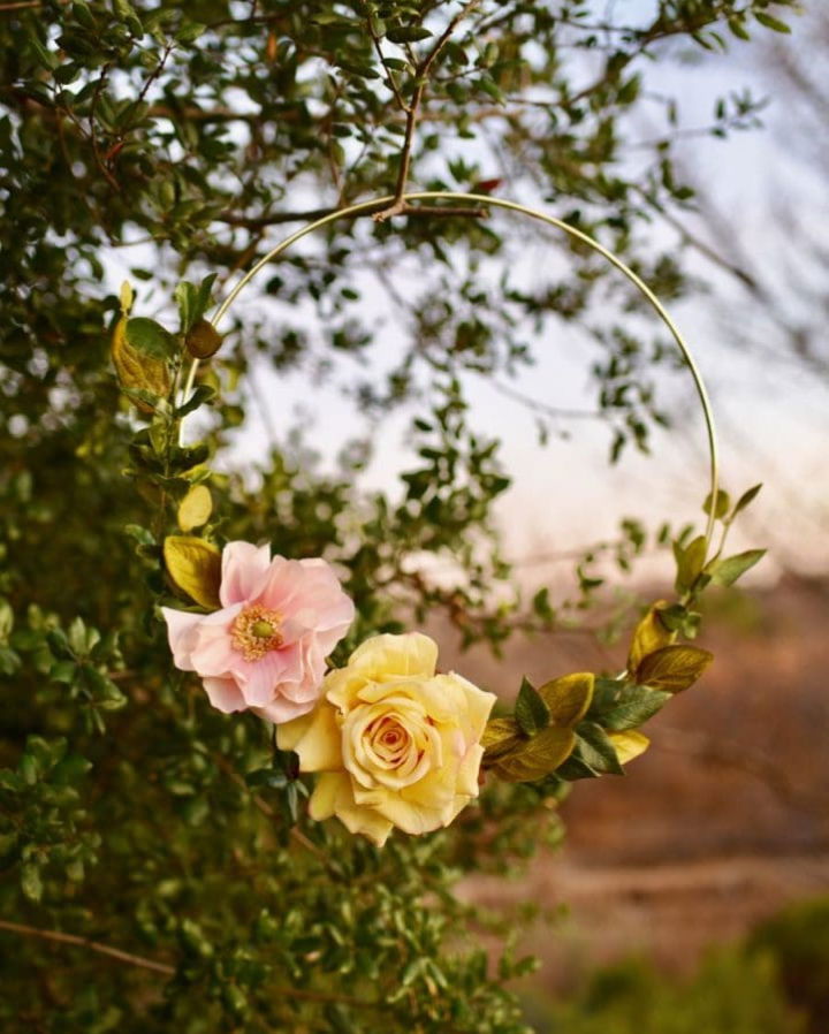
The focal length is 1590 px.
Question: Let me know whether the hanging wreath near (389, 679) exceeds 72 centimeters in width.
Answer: No

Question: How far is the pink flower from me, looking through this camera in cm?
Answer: 73.0 centimeters

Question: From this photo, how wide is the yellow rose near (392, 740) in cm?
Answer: 9.3 centimeters

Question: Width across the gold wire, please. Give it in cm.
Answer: 21.9 centimeters

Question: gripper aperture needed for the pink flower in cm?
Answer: 8.1 centimeters

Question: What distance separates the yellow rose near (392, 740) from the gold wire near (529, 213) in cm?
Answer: 28.4 centimeters

